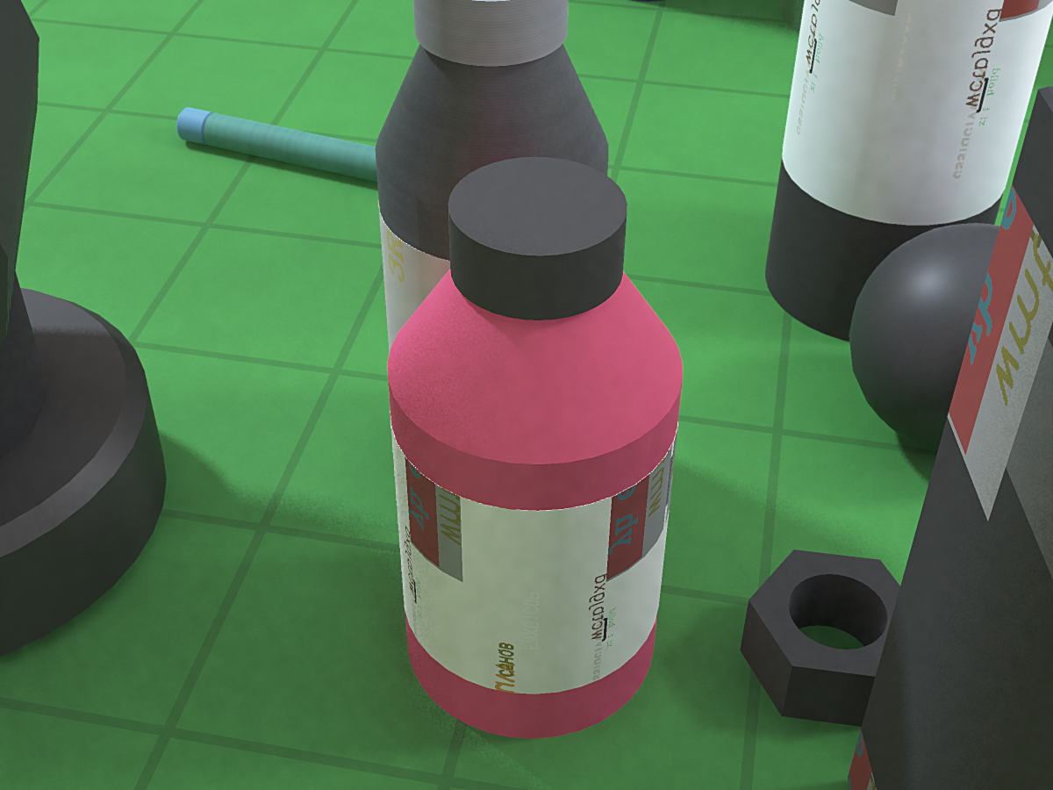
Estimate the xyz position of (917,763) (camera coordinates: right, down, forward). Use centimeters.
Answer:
(6.5, 6.2, 23.3)

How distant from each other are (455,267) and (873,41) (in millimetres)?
149

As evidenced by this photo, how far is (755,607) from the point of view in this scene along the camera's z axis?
0.954 feet

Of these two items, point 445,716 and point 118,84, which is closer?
point 445,716

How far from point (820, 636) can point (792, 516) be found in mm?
37

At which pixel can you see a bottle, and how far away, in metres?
(533,456), 0.235 metres

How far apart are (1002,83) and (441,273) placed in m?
0.150

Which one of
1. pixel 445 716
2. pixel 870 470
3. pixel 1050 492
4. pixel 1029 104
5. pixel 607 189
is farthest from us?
pixel 1029 104

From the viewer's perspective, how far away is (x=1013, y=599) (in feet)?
0.621

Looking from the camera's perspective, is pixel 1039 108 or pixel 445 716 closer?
pixel 1039 108

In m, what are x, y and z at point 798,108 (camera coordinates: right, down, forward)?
(0.071, -0.075, 0.364)

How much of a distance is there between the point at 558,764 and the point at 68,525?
0.370 feet

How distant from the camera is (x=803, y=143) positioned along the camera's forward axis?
36.4 cm

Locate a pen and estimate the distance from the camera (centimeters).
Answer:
[278, 143], 44.7 centimeters

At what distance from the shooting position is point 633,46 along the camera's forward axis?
1.698ft

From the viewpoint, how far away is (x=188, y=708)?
0.291 meters

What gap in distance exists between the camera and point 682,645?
30.5 centimetres

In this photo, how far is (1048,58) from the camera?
20.22 inches

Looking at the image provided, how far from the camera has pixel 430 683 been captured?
29.0 centimetres
